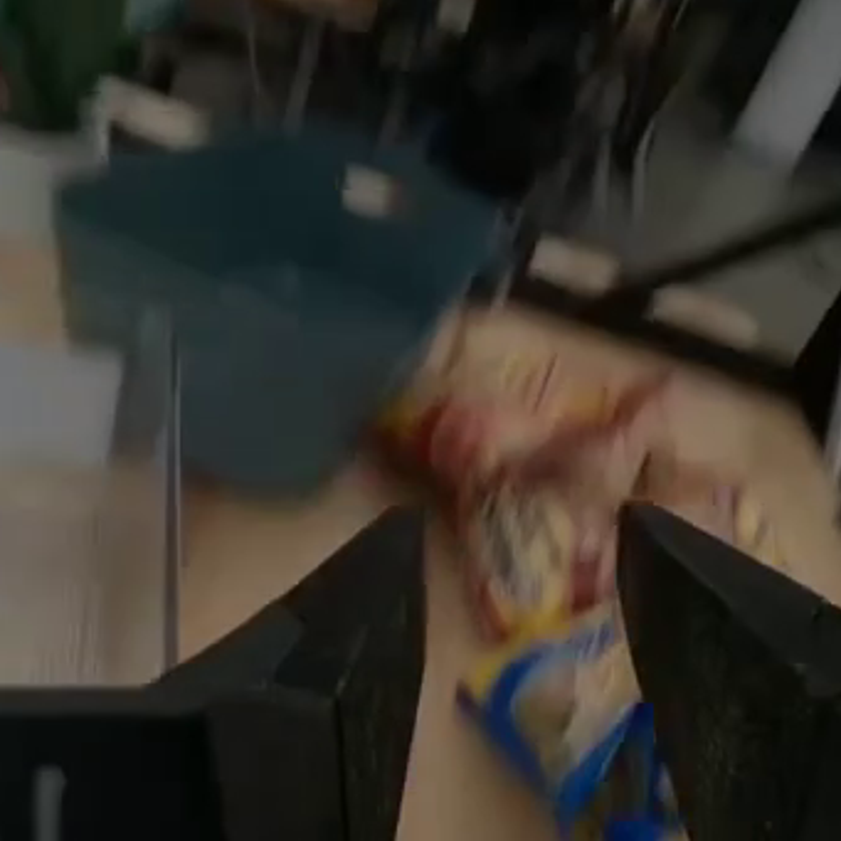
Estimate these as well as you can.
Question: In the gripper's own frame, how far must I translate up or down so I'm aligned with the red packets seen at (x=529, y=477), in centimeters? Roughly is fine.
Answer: down: 13 cm

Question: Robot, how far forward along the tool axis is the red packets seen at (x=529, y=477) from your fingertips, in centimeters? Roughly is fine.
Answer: ~30 cm

